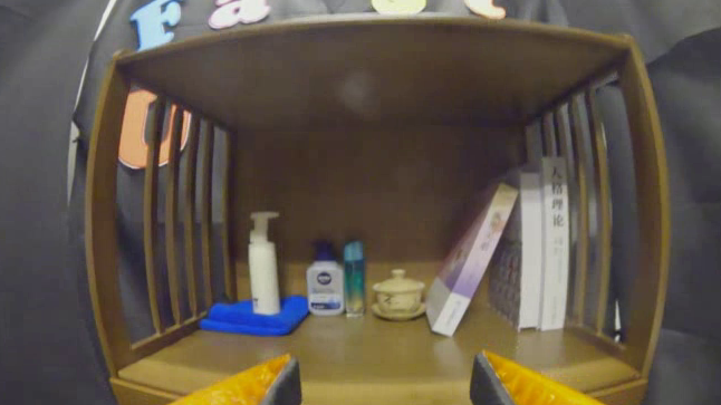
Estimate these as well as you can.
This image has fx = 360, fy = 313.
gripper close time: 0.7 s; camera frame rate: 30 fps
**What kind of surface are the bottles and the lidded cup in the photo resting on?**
A brown wooden shelf

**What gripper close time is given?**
0.7 s

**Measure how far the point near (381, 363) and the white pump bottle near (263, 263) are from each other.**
Just about 0.269 m.

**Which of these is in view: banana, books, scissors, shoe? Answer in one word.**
Books

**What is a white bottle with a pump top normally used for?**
It is used to dispense a liquid such as soap or lotion by pressing the pump.

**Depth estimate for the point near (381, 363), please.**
Depth: 0.368 m.

